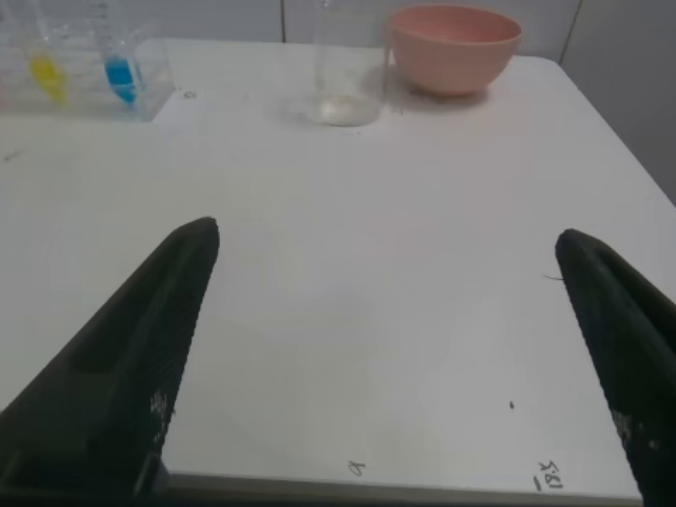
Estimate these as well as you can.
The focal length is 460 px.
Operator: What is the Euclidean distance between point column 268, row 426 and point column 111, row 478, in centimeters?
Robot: 17.1 cm
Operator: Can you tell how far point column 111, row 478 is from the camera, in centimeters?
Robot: 7.0 cm
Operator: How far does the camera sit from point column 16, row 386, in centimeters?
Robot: 24.6 cm
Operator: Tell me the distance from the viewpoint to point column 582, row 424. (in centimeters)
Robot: 23.5 cm
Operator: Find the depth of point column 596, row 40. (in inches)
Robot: 24.8 in
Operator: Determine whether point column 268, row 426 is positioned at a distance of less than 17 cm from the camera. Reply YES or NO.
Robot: NO
